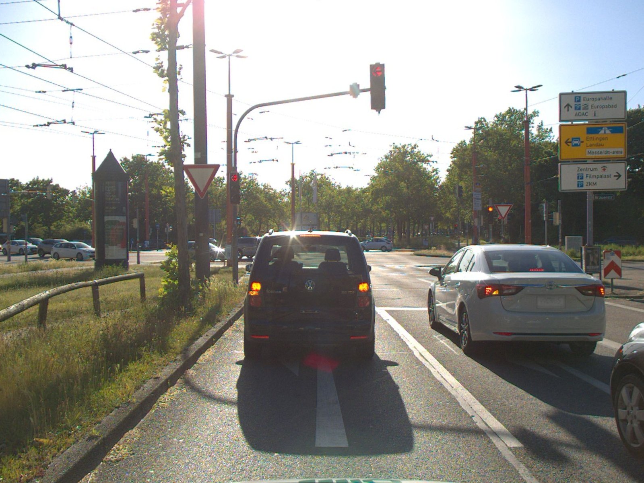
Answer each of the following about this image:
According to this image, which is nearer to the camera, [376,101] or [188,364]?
[188,364]

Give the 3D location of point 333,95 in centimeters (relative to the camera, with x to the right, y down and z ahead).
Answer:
(31, -374, 1743)

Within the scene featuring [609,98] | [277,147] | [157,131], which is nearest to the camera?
[157,131]

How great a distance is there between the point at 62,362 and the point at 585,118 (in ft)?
66.7

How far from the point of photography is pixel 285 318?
798cm

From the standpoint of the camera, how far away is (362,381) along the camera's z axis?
7280mm

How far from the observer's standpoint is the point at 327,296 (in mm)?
8089

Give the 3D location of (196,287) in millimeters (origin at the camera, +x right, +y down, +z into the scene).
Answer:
(-2501, 882, 12927)

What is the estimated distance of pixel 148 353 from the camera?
294 inches

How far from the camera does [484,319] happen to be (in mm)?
8490

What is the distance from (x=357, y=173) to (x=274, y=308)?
33.3m

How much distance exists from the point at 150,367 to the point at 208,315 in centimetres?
479

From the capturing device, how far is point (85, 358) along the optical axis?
7177mm

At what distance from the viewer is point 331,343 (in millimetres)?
8224

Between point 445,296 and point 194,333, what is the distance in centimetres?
400

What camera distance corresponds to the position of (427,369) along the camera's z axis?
7807mm

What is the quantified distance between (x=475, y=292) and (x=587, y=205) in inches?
2710

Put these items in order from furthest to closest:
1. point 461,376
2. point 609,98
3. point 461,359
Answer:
point 609,98 → point 461,359 → point 461,376

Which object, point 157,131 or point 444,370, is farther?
point 157,131

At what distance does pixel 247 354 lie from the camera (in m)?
8.70

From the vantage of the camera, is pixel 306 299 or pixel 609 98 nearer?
pixel 306 299

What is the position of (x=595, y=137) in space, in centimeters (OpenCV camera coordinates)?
(937, -342, 2237)

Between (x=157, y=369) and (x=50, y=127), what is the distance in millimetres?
17379
